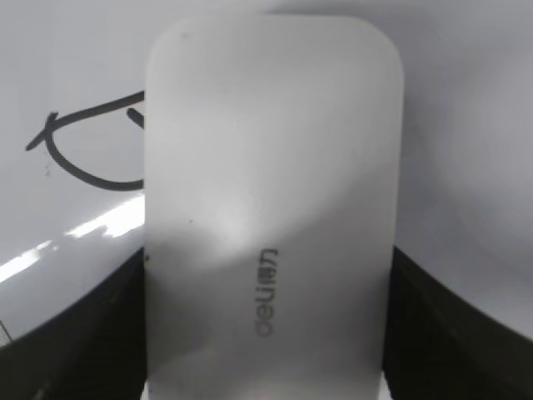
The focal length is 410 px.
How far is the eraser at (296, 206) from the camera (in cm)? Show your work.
Real size ≈ 6.1 cm
Endpoints: (146, 205), (396, 207)
Size in pixels = √((396 - 146)² + (207 - 205)²) = 250 px
Depth = focal length × real size / size in pixels = 410 × 6.1 / 250 = 10.0 cm
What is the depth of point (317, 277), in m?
0.100
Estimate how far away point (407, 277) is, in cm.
9.6
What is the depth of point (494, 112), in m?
0.147
